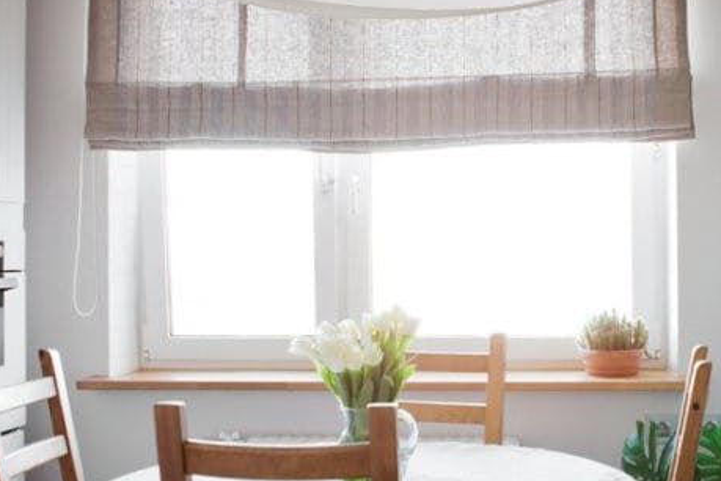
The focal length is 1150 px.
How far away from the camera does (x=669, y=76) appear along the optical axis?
3361mm

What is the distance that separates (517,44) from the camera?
136 inches

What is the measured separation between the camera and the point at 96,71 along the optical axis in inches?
141

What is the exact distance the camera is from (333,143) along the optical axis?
140 inches

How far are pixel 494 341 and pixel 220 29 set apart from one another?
4.40 ft

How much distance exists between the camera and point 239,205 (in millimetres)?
3782

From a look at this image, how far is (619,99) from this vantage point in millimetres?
3400

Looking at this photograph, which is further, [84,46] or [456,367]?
[84,46]

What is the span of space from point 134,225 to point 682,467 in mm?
2098

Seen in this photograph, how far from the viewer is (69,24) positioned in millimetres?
3669

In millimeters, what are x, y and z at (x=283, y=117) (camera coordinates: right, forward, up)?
(-237, 3553, 380)

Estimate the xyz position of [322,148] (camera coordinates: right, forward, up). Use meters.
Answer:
(-0.12, 3.56, 0.28)

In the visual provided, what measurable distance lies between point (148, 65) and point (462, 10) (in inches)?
64.7

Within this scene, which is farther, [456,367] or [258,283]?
[258,283]

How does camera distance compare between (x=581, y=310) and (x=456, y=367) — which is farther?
(x=581, y=310)

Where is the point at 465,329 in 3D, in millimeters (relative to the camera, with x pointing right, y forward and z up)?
(340, 3730, -286)

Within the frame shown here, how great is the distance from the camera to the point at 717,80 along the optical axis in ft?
11.2

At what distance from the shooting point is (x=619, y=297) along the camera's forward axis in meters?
3.67

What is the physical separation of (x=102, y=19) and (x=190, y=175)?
0.57m

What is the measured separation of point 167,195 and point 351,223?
626mm

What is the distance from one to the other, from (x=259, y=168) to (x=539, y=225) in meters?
0.92
